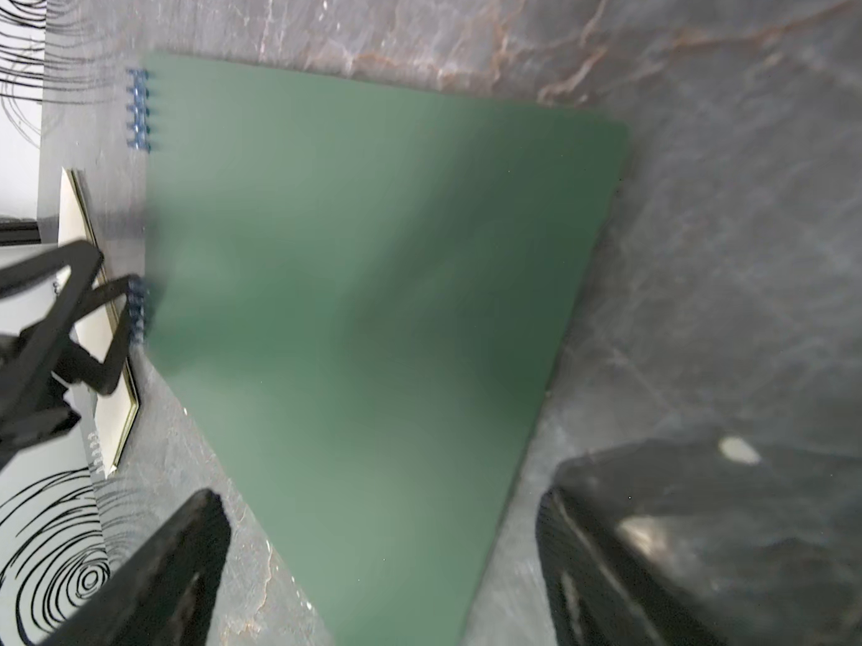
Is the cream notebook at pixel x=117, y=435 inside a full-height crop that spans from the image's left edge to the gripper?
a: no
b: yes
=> b
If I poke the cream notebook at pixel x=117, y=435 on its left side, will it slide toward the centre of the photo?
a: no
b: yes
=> b
